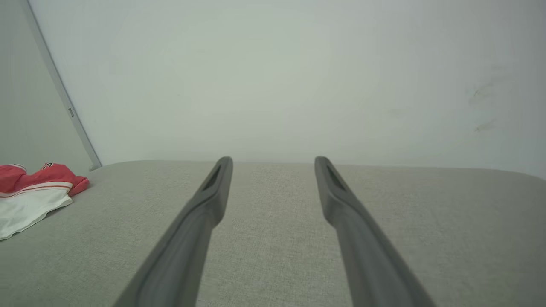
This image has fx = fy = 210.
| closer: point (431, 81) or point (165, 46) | point (431, 81) |
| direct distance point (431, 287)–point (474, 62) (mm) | 541 |
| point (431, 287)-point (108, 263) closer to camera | point (431, 287) |
